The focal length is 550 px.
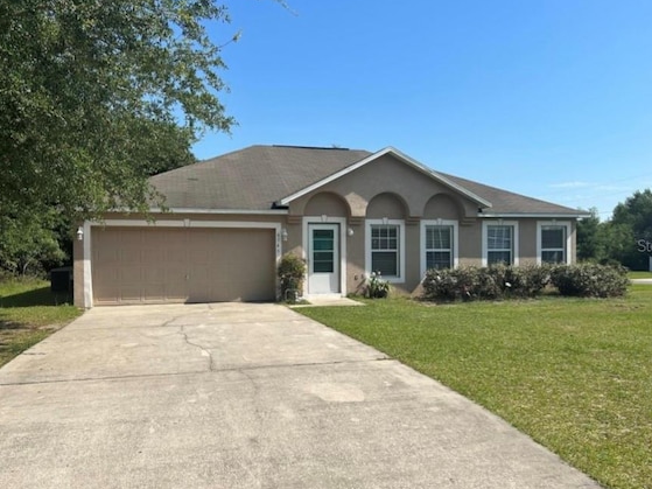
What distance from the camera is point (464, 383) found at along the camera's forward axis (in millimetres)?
6185

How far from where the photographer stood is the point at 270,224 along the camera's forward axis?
15.8m

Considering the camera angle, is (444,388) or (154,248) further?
(154,248)

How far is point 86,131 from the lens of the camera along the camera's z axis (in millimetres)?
7354

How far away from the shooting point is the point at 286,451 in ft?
14.2

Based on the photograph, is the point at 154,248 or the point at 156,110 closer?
the point at 156,110

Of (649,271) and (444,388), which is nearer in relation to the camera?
(444,388)

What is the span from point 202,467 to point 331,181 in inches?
490

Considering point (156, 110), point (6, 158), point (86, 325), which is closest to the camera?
point (6, 158)

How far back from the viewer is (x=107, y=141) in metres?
7.92

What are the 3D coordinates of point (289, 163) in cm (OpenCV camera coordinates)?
(-131, -293, 1998)

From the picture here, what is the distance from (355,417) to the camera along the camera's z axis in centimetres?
513

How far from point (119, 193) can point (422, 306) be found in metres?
8.35

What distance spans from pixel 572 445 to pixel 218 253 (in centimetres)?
1248

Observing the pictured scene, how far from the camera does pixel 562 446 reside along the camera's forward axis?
432 cm

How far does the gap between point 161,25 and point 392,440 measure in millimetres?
5824

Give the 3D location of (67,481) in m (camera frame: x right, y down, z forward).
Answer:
(-1.79, 1.64, 3.83)

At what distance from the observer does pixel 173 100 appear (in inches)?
341

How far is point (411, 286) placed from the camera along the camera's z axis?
17.0 meters

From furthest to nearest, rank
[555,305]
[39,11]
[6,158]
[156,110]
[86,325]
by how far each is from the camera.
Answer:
[555,305] > [86,325] > [156,110] > [6,158] > [39,11]

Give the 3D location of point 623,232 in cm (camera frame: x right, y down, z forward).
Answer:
(2877, -113, 5248)

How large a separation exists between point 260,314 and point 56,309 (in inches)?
212

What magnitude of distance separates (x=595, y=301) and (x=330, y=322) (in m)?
8.93
